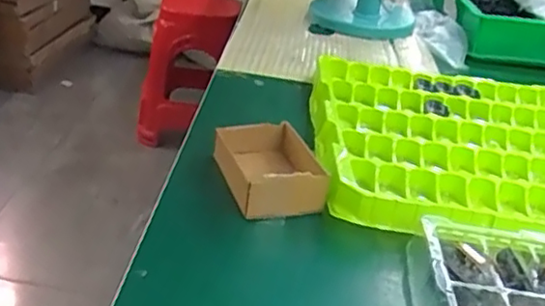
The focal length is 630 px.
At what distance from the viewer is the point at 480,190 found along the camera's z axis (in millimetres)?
638

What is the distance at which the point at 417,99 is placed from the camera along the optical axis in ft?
2.748

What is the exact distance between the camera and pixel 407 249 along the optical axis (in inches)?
22.11

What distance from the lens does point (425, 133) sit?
76.4 cm

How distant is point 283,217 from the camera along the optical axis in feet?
1.898

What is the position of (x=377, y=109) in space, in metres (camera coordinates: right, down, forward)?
(0.130, -0.054, 0.777)

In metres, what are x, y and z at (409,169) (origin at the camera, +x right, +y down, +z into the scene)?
(0.143, 0.017, 0.654)

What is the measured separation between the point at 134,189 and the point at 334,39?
1.059 m

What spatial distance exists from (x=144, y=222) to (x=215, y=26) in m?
0.644

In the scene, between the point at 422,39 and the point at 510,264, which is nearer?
the point at 510,264

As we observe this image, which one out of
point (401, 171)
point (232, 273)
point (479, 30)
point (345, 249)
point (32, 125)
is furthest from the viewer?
point (32, 125)

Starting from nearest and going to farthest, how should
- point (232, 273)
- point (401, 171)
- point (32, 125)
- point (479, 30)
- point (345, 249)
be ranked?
point (232, 273) < point (345, 249) < point (401, 171) < point (479, 30) < point (32, 125)

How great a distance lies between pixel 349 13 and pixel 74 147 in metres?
1.328

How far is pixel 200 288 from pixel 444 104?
18.69 inches

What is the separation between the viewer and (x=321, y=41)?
109.0 centimetres

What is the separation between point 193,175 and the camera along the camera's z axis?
2.103ft

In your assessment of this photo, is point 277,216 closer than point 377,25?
Yes

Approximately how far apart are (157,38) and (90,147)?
0.450m

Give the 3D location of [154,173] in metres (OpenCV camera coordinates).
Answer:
(-0.387, 0.066, 2.040)

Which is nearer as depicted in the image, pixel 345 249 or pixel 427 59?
pixel 345 249

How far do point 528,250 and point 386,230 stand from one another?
0.401ft

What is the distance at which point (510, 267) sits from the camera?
518 mm

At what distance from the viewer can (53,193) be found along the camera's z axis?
2037 mm
